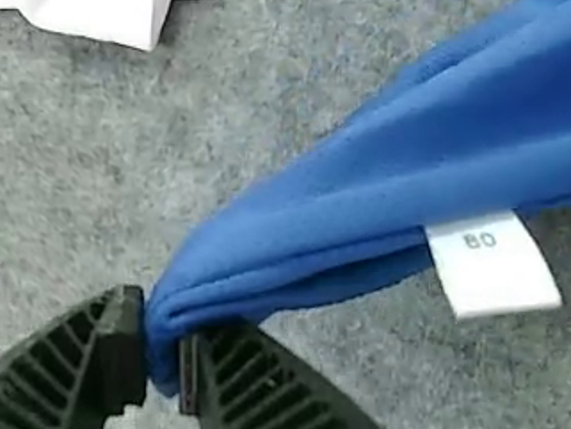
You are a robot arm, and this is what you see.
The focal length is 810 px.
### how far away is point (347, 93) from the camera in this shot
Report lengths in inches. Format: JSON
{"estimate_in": 8.0}

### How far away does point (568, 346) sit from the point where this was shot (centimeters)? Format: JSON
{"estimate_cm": 21.0}

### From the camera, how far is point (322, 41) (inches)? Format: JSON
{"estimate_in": 7.9}

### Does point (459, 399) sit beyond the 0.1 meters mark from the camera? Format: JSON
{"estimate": true}

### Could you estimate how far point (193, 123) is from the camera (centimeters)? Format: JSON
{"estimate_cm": 20.3}

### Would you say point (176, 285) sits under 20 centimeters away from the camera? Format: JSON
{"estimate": true}

